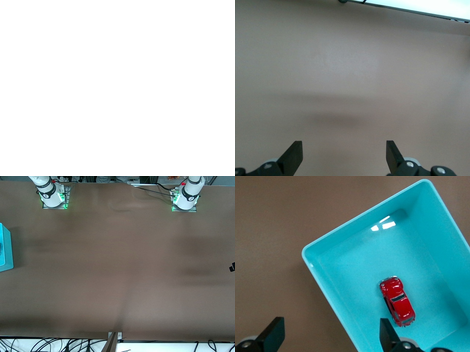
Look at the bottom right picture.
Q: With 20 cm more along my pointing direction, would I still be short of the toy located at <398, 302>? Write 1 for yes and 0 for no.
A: 0
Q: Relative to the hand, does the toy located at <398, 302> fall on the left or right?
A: right
